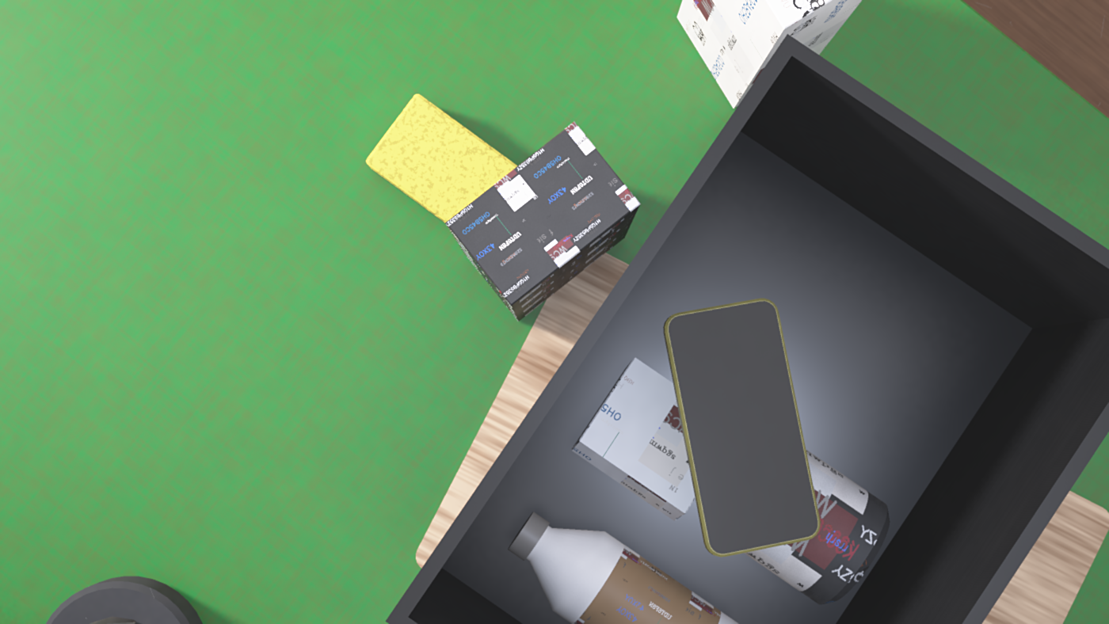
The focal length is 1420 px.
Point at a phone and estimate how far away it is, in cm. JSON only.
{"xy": [741, 427], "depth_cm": 87.9}
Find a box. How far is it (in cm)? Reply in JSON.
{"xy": [545, 221], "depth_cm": 80.3}
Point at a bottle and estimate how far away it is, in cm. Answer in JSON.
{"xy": [605, 580], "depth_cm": 90.2}
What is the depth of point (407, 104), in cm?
95.6
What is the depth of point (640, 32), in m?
0.987
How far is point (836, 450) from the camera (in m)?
0.968
